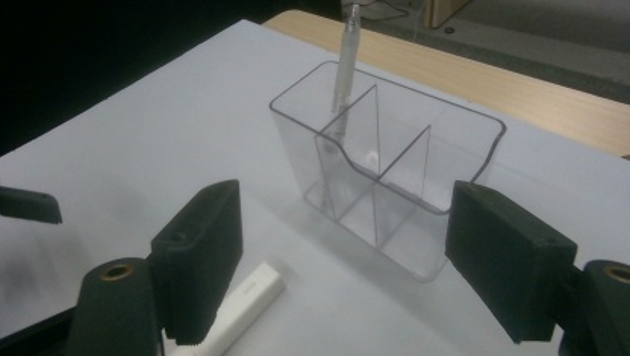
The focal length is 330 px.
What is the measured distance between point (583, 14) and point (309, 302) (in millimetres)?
2059

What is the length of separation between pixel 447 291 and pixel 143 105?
415 millimetres

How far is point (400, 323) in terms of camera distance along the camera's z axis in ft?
0.70

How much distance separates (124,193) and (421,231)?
29.3cm

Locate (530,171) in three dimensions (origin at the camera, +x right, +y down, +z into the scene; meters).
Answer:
(0.178, -0.005, 0.270)

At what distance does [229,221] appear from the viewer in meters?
0.09

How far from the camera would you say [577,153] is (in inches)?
10.77

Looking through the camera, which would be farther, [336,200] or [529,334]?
[336,200]

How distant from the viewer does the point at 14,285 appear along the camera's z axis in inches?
11.03

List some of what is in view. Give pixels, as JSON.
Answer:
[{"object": "organizer", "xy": [388, 170]}]

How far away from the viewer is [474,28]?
1638mm

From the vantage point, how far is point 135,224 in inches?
11.91

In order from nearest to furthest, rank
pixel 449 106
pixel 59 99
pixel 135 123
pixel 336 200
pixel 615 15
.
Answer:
pixel 449 106 < pixel 336 200 < pixel 135 123 < pixel 59 99 < pixel 615 15

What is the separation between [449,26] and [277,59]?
1562mm

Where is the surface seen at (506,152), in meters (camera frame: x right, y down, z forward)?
(0.168, -0.022, 0.287)

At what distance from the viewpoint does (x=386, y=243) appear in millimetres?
227

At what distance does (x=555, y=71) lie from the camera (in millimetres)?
1354

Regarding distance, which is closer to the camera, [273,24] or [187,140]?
[187,140]
